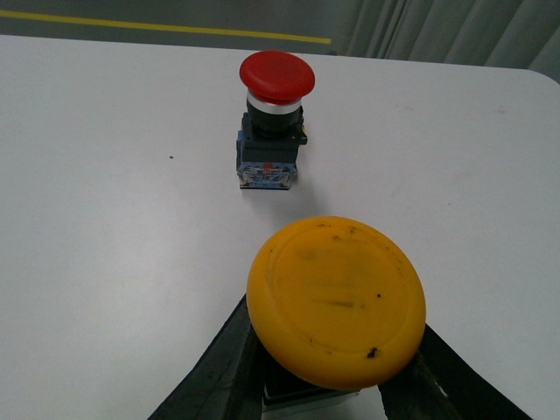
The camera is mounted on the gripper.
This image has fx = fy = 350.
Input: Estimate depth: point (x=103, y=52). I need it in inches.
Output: ~11.2 inches
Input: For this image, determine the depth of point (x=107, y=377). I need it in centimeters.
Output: ~14.4 centimeters
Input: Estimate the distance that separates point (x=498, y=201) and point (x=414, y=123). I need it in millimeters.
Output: ~89 millimeters
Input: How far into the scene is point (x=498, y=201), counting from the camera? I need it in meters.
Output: ~0.245 meters
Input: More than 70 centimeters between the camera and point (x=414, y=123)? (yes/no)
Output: No
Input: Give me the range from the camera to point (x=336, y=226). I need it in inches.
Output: ~3.1 inches
